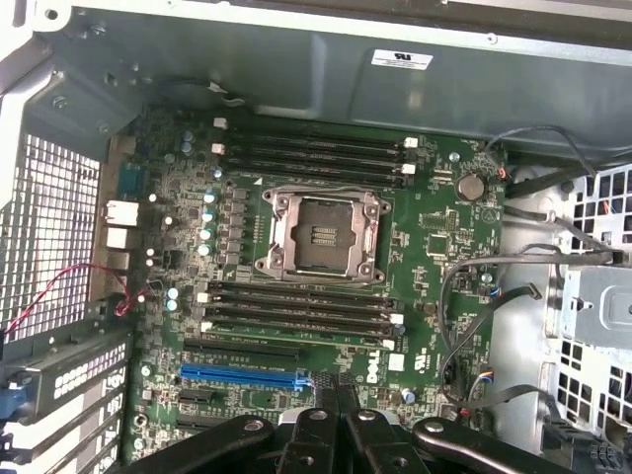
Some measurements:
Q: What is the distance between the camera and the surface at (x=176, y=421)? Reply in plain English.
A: Its depth is about 306 millimeters.
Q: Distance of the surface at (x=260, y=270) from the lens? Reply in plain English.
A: Looks like 312 millimeters.
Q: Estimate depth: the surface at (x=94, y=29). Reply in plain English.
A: The surface at (x=94, y=29) sits about 195 millimeters away.
